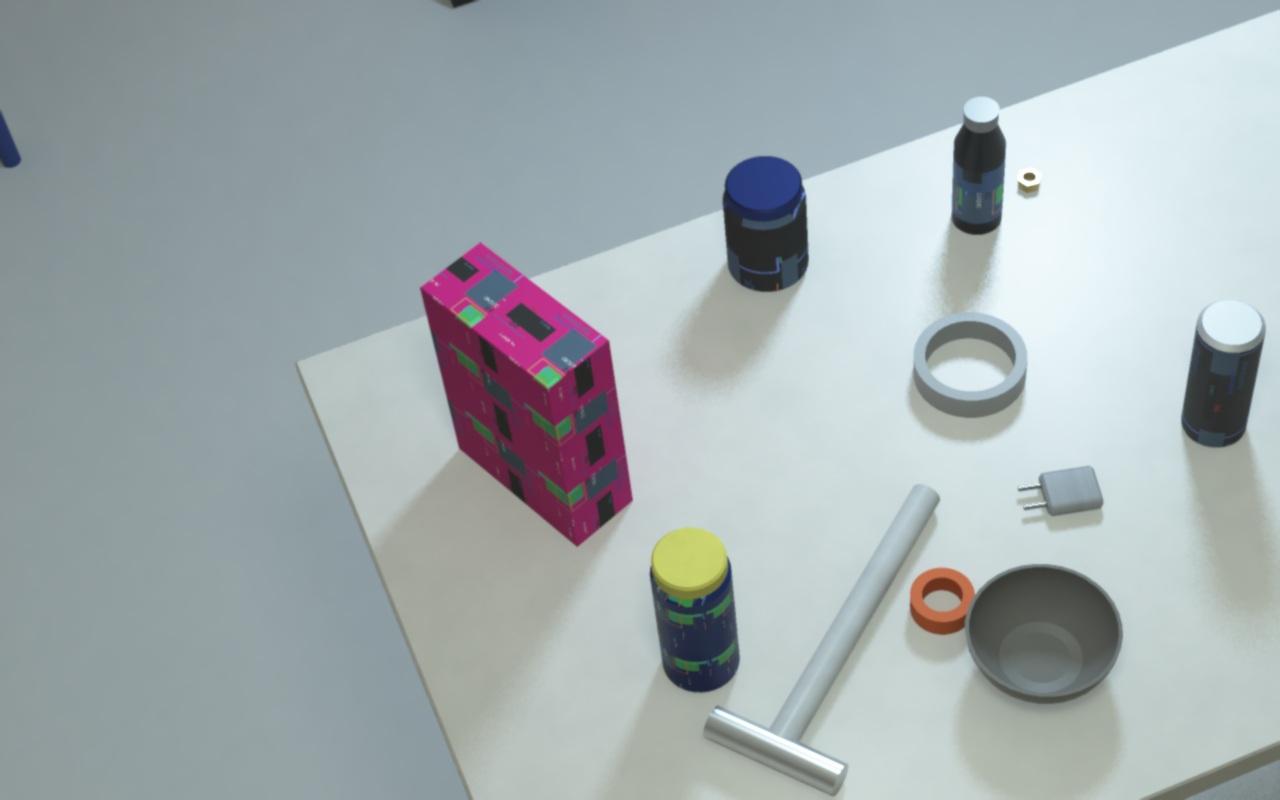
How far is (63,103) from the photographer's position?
3.425 meters

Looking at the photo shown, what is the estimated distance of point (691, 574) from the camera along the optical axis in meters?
1.704

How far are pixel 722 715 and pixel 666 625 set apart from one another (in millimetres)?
86

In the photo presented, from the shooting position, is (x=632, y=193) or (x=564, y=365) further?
(x=632, y=193)

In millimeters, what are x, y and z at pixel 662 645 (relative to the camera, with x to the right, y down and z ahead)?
(17, 188, 1783)

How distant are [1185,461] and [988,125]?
0.329 m

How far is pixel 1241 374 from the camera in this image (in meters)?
1.834

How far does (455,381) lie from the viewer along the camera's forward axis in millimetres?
1883

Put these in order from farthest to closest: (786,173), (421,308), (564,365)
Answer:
(421,308), (786,173), (564,365)

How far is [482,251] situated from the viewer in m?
1.829

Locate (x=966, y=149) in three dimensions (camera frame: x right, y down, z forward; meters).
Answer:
(0.280, -0.215, 2.002)

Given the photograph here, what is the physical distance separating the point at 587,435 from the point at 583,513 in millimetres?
90

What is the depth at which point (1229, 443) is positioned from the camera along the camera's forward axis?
6.256 ft

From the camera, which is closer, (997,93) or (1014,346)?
(1014,346)

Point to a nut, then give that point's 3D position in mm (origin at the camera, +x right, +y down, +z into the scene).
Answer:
(1029, 185), at (350, -193, 2095)

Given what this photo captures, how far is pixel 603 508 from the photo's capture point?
1.902m

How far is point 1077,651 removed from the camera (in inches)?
71.00

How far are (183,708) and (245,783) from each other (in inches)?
5.30
